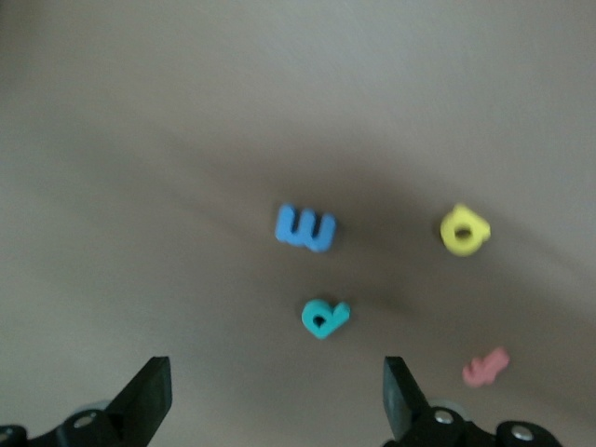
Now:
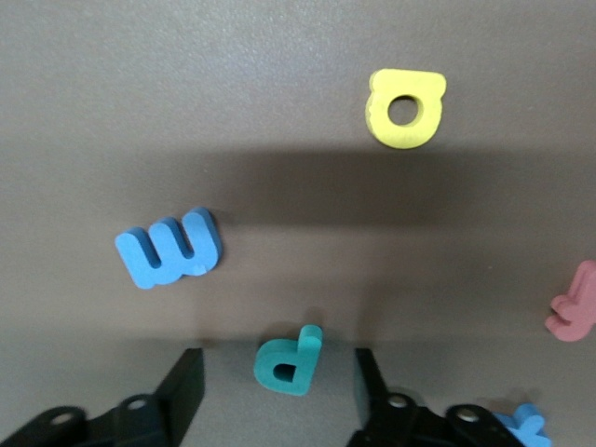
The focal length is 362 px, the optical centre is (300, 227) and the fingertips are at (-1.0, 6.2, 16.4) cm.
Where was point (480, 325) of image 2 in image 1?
[433, 356]
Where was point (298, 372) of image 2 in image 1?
[325, 324]
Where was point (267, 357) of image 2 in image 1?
[313, 307]
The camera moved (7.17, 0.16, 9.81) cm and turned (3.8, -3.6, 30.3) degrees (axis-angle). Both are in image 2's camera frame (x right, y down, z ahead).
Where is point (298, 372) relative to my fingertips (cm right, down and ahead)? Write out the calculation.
Same point in image 1: (325, 324)
Lens distortion: small
Without the rotation = (325, 324) rotated by (-3.8, 3.6, -30.3) degrees = (401, 317)
Parallax in x = 401 − 298 = 103 px
Pixels from centre = 401 − 300 = 101 px
Depth = (focal length × move right − pixels from centre × move ahead) ÷ parallax = (362 × 7.17 − 101 × 9.81) ÷ 103 = (2595.54 − 990.81) ÷ 103 = 1604.73 ÷ 103 = 15.6 cm
Right of the camera = (x − centre x) × depth ÷ focal length = (298 − 300) × 15.6 ÷ 362 = -0.1 cm
Down from the camera = (y − centre y) × depth ÷ focal length = (372 − 227) × 15.6 ÷ 362 = 6.2 cm
From the fingertips = (right, down, depth) − fingertips = (-0.1, 6.2, 15.6) − (-1.0, 6.2, 16.4) = (0.9, 0.0, -0.8) cm
Between the fingers? yes
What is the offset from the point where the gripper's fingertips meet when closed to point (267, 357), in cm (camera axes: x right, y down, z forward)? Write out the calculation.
Same point in image 1: (313, 307)
Lens distortion: small
Without the rotation = (313, 307) rotated by (-3.8, 3.6, -30.3) degrees = (381, 308)
Parallax in x = 381 − 267 = 114 px
Pixels from centre = 381 − 300 = 81 px
Depth = (focal length × move right − pixels from centre × move ahead) ÷ parallax = (362 × 7.17 − 81 × 9.81) ÷ 114 = (2595.54 − 794.61) ÷ 114 = 1800.93 ÷ 114 = 15.8 cm
Right of the camera = (x − centre x) × depth ÷ focal length = (267 − 300) × 15.8 ÷ 362 = -1.4 cm
Down from the camera = (y − centre y) × depth ÷ focal length = (357 − 227) × 15.8 ÷ 362 = 5.7 cm
From the fingertips = (right, down, depth) − fingertips = (-1.4, 5.7, 15.8) − (-1.0, 6.2, 16.4) = (-0.4, -0.5, -0.6) cm
Between the fingers? yes
